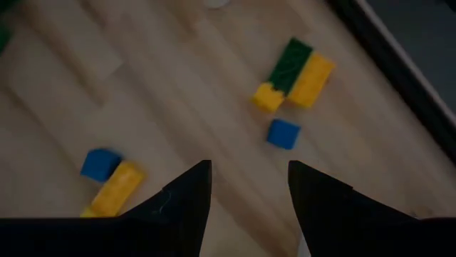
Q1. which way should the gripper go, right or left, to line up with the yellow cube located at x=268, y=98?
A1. right

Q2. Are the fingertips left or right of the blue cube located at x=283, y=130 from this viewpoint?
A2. left

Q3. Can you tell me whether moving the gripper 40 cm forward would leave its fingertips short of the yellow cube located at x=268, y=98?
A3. no

